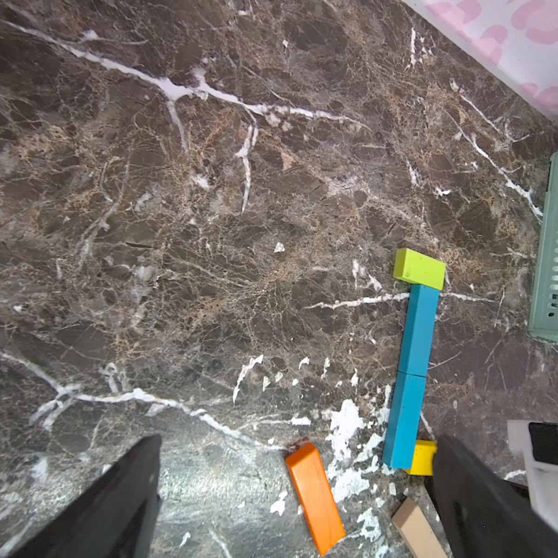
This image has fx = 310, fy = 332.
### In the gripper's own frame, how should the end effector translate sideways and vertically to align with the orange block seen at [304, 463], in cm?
You'd move 0.5 cm right and 17.7 cm down.

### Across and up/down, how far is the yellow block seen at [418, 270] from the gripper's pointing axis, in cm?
Move 12.8 cm right and 5.5 cm down.

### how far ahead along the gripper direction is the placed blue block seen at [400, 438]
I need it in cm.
Around 15.6 cm forward.

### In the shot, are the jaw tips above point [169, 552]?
Yes.

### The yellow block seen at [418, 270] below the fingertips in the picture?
No.

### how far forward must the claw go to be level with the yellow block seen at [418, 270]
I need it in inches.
9.4 in more.

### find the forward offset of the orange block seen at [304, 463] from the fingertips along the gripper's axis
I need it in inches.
Around 4.7 in forward.

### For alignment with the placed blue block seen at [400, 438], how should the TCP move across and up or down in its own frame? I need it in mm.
Shift 105 mm right and 195 mm down.

